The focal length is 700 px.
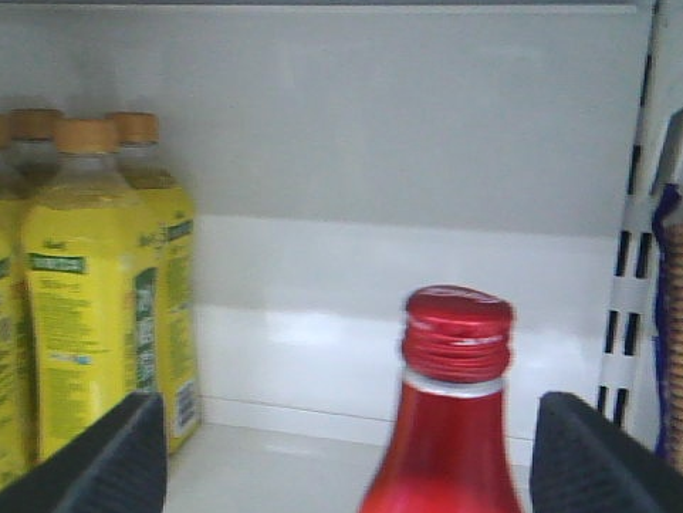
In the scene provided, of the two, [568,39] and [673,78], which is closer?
[673,78]

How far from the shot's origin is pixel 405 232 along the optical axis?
432 mm

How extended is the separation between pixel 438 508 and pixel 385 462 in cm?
2.0

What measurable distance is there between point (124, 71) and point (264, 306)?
6.78 inches

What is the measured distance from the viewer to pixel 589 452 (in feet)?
0.316

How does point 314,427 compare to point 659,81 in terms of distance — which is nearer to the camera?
point 659,81

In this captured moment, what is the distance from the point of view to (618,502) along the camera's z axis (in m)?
0.089

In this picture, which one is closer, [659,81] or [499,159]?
[659,81]

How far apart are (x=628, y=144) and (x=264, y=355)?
261mm

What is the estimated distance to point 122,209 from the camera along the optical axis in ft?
1.191

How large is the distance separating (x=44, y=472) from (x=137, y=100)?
0.391m

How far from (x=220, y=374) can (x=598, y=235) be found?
0.262 meters

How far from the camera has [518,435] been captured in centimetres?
45.0

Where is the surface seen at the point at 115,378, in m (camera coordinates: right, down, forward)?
(-0.117, 0.063, 0.365)

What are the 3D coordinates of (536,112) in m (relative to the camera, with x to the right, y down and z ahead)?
(0.109, -0.080, 0.395)

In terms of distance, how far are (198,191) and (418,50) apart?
164 mm

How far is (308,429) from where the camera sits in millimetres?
481

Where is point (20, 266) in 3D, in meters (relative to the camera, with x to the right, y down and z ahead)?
(-0.159, 0.005, 0.353)

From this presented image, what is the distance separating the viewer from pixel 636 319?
41.8cm

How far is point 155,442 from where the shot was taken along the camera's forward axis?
4.38 inches

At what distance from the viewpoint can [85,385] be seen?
14.32 inches

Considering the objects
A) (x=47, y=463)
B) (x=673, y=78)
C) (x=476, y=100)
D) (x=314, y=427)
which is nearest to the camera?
(x=47, y=463)

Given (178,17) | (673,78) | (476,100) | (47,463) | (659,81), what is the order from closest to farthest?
1. (47,463)
2. (673,78)
3. (659,81)
4. (476,100)
5. (178,17)
